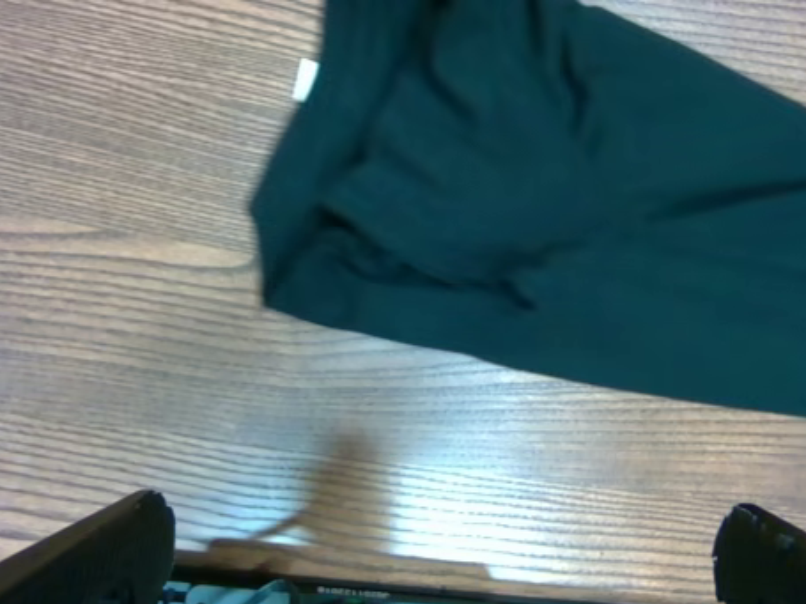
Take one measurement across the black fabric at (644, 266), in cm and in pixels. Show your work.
True size ≈ 23.1 cm
Edges: (619, 387), (690, 51)
Size in the image = √((690 − 619)² + (387 − 51)²) = 343 px
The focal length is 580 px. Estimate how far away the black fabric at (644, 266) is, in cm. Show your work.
Distance from the camera = focal length × true size ÷ size in the image = 580 × 23.1 ÷ 343 = 39.1 cm
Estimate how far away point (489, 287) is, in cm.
37.7
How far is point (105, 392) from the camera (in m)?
0.353
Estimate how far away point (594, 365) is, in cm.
39.4
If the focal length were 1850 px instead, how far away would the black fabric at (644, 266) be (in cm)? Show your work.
Distance from the camera = focal length × true size ÷ size in the image = 1850 × 23.1 ÷ 343 = 124.6 cm
